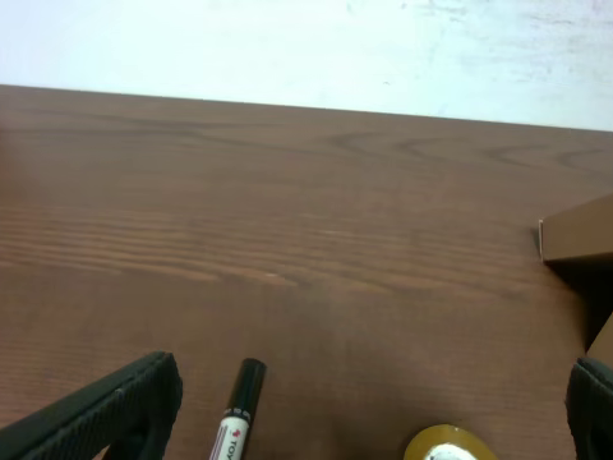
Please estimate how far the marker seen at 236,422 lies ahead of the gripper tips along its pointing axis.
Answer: 0.086 metres.
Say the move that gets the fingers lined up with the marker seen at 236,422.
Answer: 0.072 metres left, then 0.121 metres down.
